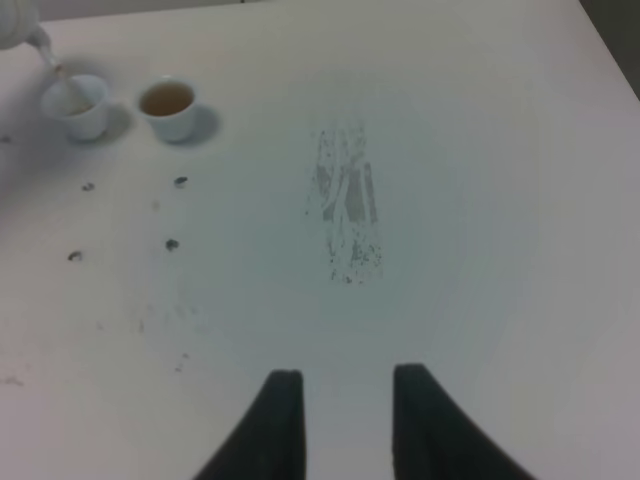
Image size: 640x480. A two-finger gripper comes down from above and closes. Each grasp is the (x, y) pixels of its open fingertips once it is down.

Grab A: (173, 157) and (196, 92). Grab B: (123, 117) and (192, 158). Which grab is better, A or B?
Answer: A

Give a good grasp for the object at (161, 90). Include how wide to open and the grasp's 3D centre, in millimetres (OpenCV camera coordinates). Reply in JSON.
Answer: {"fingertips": [[130, 134], [216, 112]], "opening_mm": 76, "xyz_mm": [-126, -106, 531]}

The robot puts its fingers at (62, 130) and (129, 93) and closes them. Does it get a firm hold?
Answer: No

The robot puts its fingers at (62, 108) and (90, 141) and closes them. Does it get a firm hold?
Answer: No

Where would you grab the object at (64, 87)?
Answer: [[40, 134], [127, 105]]

